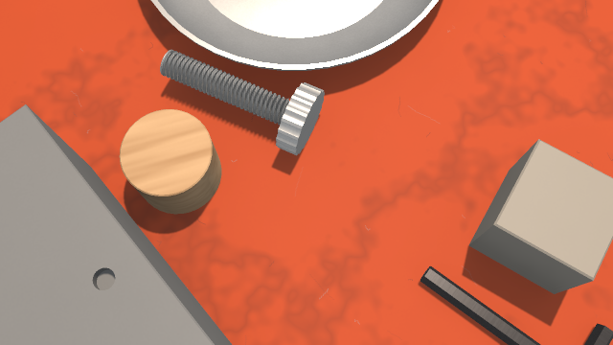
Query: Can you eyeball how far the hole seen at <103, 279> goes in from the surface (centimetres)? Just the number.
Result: 0.4
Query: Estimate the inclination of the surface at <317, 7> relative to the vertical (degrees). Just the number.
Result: 90
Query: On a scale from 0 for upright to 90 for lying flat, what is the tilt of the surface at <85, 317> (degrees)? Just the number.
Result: 90
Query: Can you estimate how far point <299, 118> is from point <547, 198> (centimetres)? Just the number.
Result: 9.6
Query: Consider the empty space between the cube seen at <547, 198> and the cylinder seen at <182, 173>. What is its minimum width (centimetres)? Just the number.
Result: 10.6
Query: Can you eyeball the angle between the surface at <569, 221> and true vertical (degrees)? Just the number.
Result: 90
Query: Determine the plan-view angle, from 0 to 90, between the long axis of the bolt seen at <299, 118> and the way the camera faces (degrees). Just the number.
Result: 64
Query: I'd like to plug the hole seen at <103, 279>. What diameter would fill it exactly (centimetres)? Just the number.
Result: 0.7
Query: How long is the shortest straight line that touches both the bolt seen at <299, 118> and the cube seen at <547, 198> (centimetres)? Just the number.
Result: 7.8
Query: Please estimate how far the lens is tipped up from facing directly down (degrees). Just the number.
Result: 18
